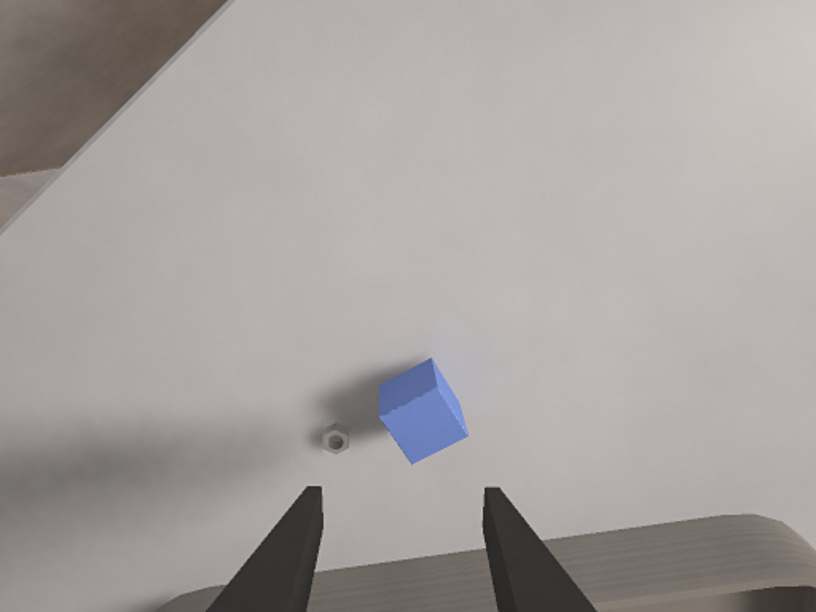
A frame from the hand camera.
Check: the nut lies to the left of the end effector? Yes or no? yes
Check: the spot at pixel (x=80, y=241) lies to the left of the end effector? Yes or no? yes
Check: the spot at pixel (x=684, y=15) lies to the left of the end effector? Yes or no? no
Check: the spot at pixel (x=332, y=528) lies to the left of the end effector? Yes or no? yes
